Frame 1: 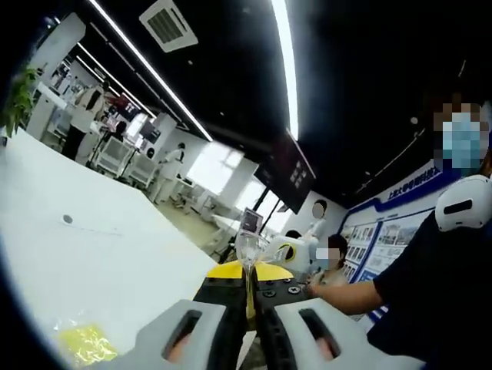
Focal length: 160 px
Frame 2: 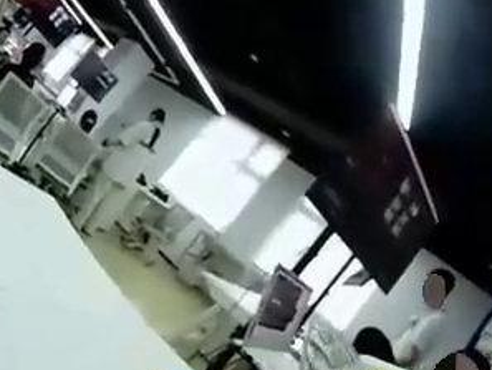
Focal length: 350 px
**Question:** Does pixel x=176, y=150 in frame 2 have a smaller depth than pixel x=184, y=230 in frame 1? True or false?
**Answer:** False

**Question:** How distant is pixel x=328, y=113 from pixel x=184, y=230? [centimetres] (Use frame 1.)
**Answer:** ~335 centimeters

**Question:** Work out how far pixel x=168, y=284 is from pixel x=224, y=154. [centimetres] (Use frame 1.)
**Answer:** ~540 centimeters

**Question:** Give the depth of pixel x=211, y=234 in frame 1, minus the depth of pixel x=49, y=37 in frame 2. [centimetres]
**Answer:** 121 centimeters

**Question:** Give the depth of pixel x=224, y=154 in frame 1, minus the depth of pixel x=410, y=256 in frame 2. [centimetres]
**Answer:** 448 centimeters

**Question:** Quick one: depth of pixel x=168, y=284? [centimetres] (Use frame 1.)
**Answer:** ~39 centimeters

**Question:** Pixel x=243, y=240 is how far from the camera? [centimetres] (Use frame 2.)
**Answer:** ~506 centimeters

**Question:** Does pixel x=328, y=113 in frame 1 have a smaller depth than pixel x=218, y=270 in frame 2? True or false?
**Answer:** True

